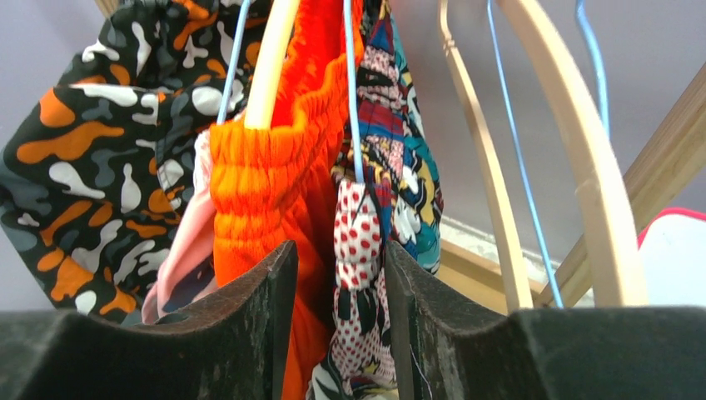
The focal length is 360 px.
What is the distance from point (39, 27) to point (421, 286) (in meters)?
0.658

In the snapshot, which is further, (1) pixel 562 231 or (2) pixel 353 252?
(1) pixel 562 231

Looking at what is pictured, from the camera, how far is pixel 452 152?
21.93 inches

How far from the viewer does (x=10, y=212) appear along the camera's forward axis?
0.830 ft

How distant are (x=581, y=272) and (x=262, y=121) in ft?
0.823

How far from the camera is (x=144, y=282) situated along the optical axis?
0.401 meters

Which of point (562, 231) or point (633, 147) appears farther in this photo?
point (562, 231)

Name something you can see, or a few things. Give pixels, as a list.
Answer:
- blue wire hanger (353, 92)

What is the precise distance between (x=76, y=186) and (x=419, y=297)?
0.994 feet

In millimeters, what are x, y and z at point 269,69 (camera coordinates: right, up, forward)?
(-35, 54, 147)

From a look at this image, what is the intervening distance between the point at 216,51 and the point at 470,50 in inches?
10.94

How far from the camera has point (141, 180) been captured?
0.320m

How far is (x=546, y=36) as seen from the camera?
5.73 inches

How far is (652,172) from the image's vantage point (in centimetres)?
18.7

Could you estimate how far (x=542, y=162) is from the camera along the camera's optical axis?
18.45 inches

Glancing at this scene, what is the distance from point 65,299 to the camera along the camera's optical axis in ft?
0.915

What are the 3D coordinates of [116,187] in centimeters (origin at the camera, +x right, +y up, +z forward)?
(-20.2, 1.3, 30.3)

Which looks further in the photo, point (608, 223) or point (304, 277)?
point (304, 277)
